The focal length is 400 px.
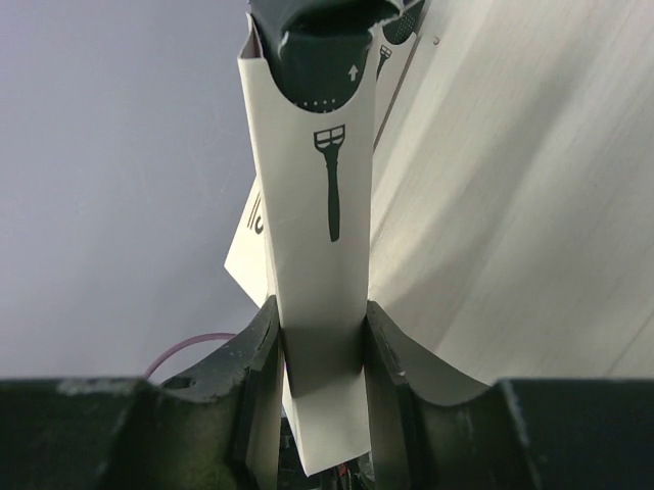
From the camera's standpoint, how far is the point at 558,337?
5.31 inches

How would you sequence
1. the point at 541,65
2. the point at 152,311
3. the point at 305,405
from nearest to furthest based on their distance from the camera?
the point at 305,405, the point at 541,65, the point at 152,311

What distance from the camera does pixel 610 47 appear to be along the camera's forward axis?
5.39 inches

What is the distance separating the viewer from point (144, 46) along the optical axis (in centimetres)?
51.6

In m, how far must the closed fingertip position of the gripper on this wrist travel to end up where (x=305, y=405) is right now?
0.037

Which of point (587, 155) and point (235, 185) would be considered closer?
point (587, 155)

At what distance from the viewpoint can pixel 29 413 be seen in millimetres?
32

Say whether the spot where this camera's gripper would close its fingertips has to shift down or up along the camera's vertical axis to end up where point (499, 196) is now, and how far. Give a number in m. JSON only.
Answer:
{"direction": "up", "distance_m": 0.040}

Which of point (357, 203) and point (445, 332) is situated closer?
point (357, 203)

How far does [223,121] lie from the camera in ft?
2.024

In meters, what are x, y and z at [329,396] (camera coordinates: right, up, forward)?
(-0.001, -0.049, 0.132)

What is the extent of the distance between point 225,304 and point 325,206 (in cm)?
75.4

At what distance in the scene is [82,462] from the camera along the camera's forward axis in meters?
0.029

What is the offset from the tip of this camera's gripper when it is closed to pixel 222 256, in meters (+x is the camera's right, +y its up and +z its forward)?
(-0.201, 0.006, 0.596)

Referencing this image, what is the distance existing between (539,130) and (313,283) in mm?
109

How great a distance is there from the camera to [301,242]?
0.327 feet

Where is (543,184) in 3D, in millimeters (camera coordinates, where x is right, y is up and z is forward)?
(78, 24, 147)

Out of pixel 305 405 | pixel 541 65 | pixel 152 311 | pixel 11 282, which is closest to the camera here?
pixel 305 405

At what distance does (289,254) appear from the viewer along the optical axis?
0.101 metres

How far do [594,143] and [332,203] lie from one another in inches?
4.03

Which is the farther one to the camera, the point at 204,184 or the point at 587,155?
the point at 204,184

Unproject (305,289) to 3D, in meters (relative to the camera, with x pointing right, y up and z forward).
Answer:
(-0.007, -0.011, 0.107)

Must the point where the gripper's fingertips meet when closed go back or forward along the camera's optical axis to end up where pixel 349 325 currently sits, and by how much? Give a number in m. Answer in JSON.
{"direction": "back", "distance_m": 0.032}

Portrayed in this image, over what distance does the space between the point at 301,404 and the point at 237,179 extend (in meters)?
0.594

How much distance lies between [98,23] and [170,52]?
0.085 meters

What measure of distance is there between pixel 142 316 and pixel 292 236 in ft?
2.367

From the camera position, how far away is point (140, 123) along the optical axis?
1.836ft
